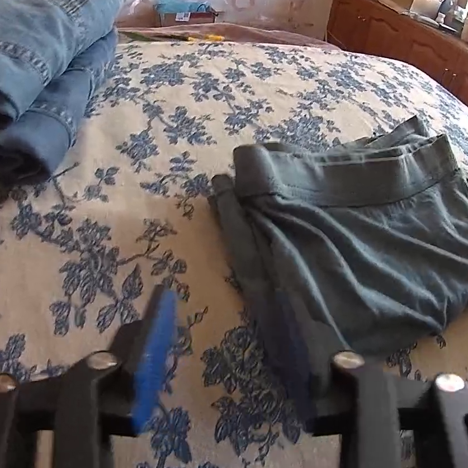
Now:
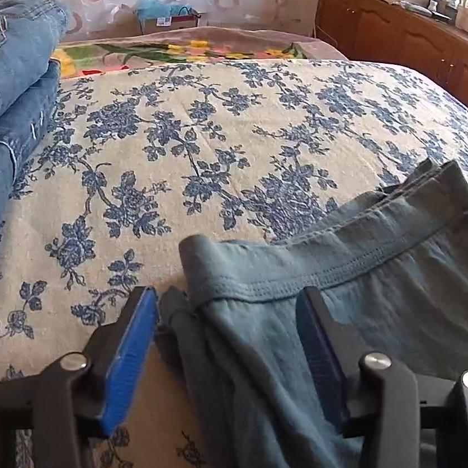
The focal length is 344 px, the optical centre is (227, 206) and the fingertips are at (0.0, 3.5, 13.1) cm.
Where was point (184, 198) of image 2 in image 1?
[225, 125]
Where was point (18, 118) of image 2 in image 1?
[96, 56]
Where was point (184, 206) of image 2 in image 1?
[225, 130]
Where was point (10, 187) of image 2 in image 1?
[84, 107]
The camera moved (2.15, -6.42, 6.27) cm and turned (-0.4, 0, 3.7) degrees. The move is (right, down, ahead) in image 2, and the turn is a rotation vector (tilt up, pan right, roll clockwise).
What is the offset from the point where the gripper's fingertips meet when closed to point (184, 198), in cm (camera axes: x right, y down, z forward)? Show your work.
Same point in image 1: (225, 125)
Lens distortion: small
With the camera's turn undone = (225, 125) rotated by (0.4, 0, -3.7) degrees = (220, 123)
Disparity in y = 123 - 198 = -75 px
Pixels from centre = 123 - 206 = -83 px
Depth = (focal length × move down - pixels from centre × move ahead) / disparity = (344 × (-6.42) - (-83) × 6.27) / (-75) = (-2208.48 - (-520.41)) / (-75) = -1688.07 / (-75) = 22.5 cm
Right of the camera = (x - centre x) × depth / focal length = (184 - 227) × 22.5 / 344 = -2.8 cm
Down from the camera = (y - centre y) × depth / focal length = (198 - 206) × 22.5 / 344 = -0.5 cm
Offset = (right, down, depth) - fingertips = (-2.8, -0.5, 22.5) - (0.0, 3.5, 13.1) = (-2.8, -4.0, 9.4) cm
If I closed now, would that point be between the fingertips? no
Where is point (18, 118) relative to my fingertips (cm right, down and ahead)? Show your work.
Same point in image 1: (96, 56)
Lens distortion: too large to triangulate
Depth by eye ≈ 20.4 cm
Right of the camera ≈ -14.7 cm
Down from the camera ≈ -6.2 cm
Offset = (right, down, depth) - fingertips = (-14.7, -6.2, 20.4) - (0.0, 3.5, 13.1) = (-14.7, -9.7, 7.3) cm
If I closed now, would that point be between the fingertips? no
